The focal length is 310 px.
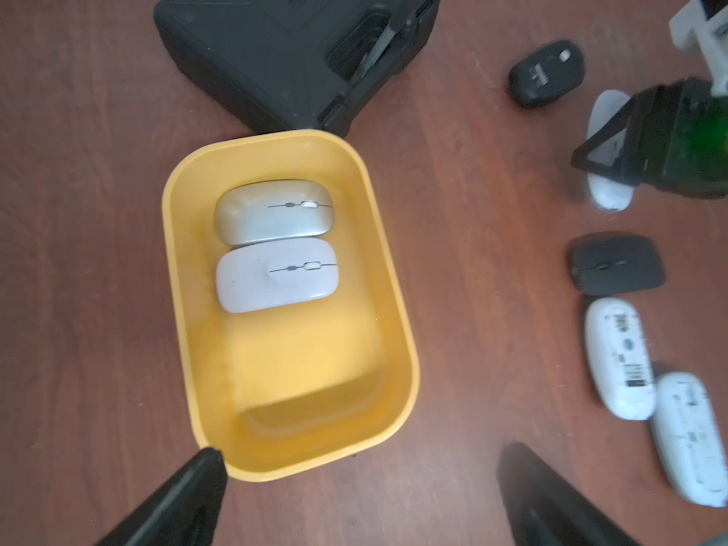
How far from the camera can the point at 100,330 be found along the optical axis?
27.5 centimetres

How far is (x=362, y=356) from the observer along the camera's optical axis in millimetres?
291

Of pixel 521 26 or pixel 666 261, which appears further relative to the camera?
pixel 521 26

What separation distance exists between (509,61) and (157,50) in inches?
16.82

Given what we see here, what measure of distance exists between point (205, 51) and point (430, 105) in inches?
9.54

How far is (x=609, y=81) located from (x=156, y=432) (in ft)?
2.14

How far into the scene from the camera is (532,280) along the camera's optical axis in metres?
0.34

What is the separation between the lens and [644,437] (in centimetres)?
31.1

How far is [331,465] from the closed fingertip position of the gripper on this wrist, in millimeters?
210

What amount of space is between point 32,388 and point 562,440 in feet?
1.60

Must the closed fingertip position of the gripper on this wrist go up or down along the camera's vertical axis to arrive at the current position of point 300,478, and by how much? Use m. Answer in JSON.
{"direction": "down", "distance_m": 0.117}

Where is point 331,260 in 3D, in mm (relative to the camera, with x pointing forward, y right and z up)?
(289, -30, 10)

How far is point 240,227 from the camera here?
0.28 meters

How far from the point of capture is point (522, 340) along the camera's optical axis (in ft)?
1.05

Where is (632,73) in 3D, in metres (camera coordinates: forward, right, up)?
(0.428, 0.372, 0.259)

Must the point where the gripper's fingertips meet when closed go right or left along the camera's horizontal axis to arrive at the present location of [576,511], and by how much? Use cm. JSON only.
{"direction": "right", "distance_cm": 4.5}

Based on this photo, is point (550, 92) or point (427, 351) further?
point (550, 92)

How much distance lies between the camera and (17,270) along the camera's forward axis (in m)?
0.28

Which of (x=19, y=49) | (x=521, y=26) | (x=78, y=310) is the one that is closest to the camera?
(x=78, y=310)

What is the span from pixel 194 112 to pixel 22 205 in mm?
179

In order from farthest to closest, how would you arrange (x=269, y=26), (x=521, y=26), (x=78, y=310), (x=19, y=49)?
(x=521, y=26)
(x=19, y=49)
(x=269, y=26)
(x=78, y=310)

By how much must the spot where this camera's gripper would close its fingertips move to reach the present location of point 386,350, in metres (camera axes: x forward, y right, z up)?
(0.187, 0.020, -0.014)

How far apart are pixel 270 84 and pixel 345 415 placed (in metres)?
0.29

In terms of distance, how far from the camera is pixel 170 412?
0.27m

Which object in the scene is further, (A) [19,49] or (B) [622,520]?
(A) [19,49]

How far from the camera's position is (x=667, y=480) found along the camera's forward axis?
304 mm

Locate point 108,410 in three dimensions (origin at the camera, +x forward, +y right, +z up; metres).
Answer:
(0.261, -0.220, -0.111)
